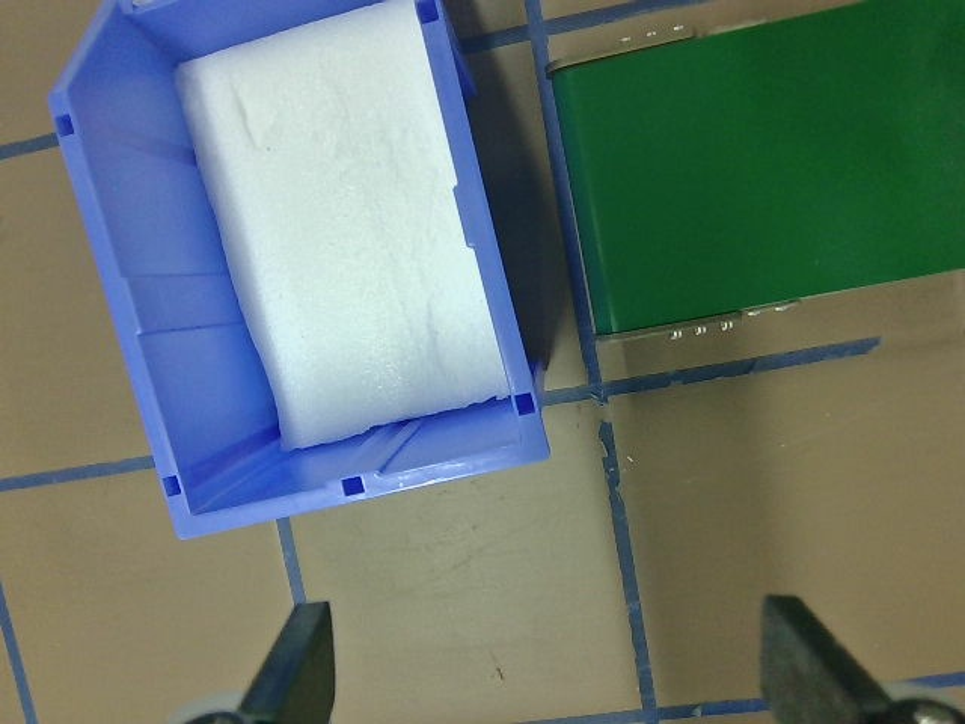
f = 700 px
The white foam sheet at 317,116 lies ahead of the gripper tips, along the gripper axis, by 30.0cm.
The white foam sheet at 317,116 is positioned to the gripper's left.
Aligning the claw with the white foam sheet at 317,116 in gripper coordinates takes 12.1cm left and 18.0cm up.
